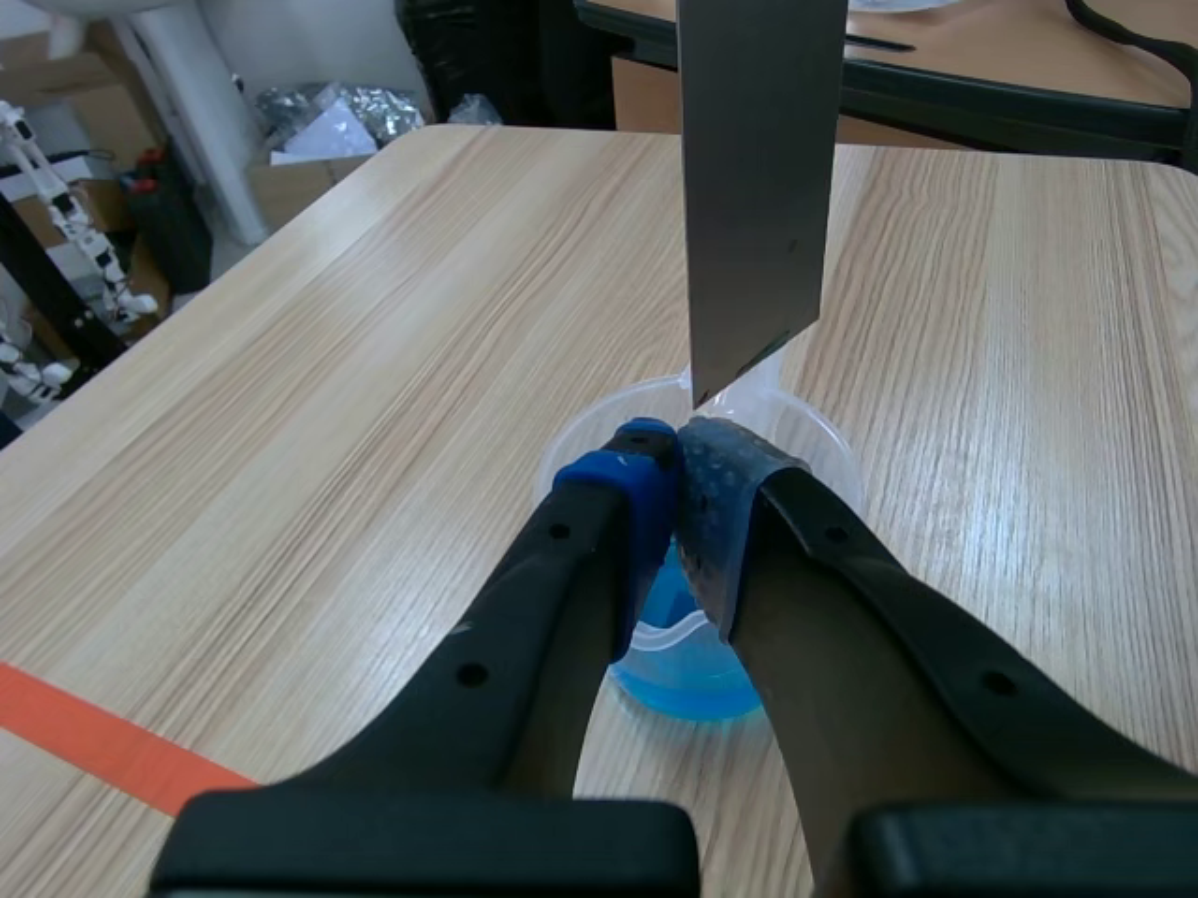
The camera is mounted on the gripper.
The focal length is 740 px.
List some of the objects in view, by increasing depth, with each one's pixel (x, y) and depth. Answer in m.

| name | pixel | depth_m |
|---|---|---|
| clear plastic cup | [676, 663] | 0.215 |
| cardboard box | [102, 88] | 1.957 |
| cardboard box | [281, 193] | 2.035 |
| silver plastic bag | [386, 115] | 2.075 |

